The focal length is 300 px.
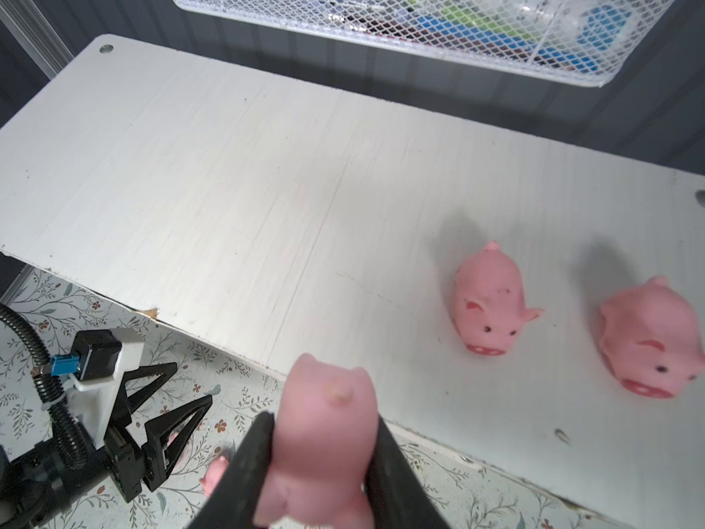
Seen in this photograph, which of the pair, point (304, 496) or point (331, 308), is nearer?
point (304, 496)

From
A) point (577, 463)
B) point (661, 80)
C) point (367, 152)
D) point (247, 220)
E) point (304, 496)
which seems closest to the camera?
point (304, 496)

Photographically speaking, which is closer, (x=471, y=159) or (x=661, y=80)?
(x=471, y=159)

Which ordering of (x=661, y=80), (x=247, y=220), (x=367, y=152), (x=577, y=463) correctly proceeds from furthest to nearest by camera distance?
1. (x=661, y=80)
2. (x=367, y=152)
3. (x=247, y=220)
4. (x=577, y=463)

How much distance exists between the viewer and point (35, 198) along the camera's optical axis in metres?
0.18

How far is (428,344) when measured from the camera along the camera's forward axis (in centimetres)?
15.9

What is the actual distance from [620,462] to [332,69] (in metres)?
0.46

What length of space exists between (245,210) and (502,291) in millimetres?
150

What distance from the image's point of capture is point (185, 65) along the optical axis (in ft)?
0.77

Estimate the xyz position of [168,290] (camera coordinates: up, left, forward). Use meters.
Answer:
(-0.014, 0.106, 0.160)

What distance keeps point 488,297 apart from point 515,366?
0.131 ft

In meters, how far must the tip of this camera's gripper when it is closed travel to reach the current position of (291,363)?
0.06

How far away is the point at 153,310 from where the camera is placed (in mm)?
155

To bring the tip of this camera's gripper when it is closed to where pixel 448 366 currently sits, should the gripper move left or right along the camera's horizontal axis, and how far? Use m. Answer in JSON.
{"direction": "right", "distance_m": 0.059}

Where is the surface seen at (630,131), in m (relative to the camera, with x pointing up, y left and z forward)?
(0.155, -0.339, 0.405)

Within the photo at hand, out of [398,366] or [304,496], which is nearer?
[304,496]

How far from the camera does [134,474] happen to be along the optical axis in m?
0.26

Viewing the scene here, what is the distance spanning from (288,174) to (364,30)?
147 mm

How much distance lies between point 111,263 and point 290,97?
16.7 centimetres

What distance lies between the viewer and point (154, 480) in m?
0.27

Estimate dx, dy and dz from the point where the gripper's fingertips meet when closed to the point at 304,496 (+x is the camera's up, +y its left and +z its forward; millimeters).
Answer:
(-4, 0, -23)

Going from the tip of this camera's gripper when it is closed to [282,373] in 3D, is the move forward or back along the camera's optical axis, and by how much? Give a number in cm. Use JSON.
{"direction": "forward", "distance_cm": 5.3}

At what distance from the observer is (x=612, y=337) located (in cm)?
15.6

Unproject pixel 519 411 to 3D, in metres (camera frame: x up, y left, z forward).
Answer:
(-0.064, -0.077, 0.150)

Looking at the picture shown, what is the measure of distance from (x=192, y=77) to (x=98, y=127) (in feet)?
0.27

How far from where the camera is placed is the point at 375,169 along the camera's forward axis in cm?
20.2

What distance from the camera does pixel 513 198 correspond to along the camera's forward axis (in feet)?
0.65
